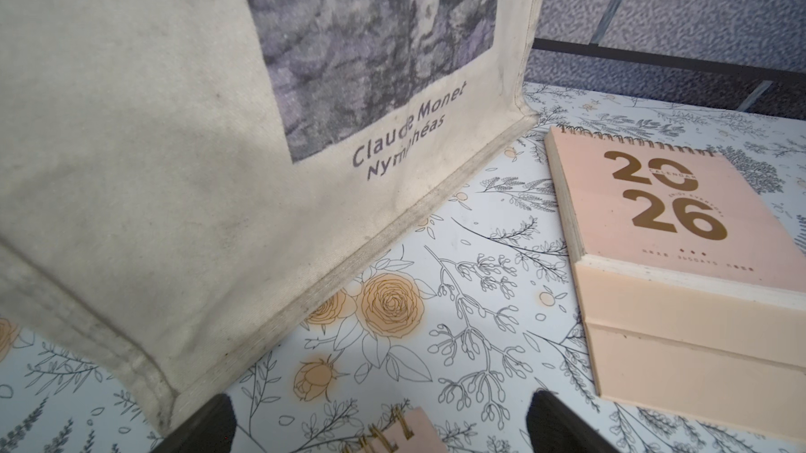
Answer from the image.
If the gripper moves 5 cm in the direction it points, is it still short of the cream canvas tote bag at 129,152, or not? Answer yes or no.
no
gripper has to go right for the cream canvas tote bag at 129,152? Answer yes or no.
no
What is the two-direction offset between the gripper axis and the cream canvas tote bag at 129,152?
left by 6.9 cm, then up by 6.9 cm
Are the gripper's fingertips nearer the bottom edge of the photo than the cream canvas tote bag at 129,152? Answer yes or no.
yes
